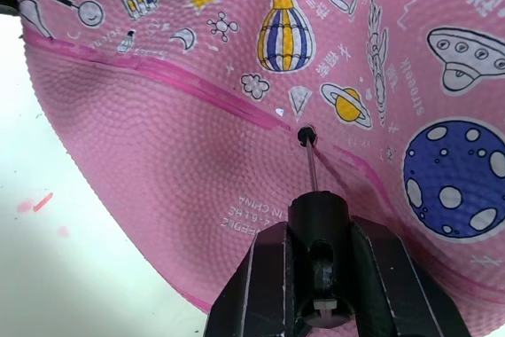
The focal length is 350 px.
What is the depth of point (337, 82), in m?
0.113
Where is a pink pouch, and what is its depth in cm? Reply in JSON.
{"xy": [178, 101], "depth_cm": 9.7}
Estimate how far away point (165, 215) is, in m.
0.101
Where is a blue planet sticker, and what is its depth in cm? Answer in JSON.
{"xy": [462, 178], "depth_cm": 7.1}
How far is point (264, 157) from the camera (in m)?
0.113
